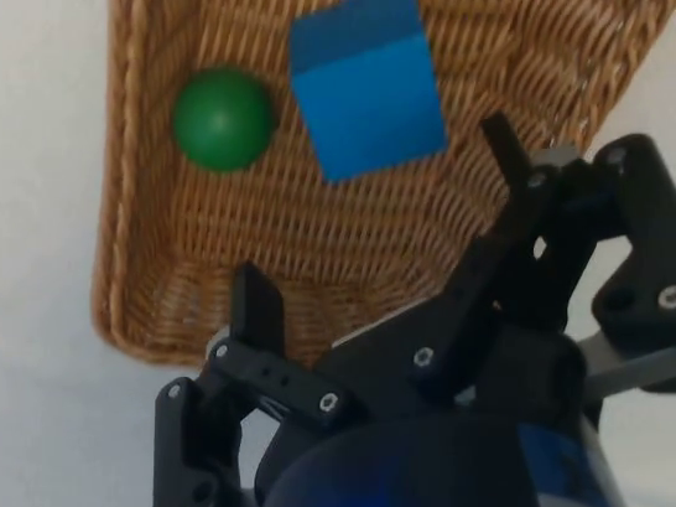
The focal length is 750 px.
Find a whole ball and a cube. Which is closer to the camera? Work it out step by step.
Whole ball: at (224, 117), depth ~ 30.4 cm
Cube: at (365, 89), depth ~ 27.4 cm
Compare the depths: 27.4 < 30.4
Closer to the camera: cube
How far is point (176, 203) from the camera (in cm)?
37.8
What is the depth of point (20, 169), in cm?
38.2
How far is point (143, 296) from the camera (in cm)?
37.8
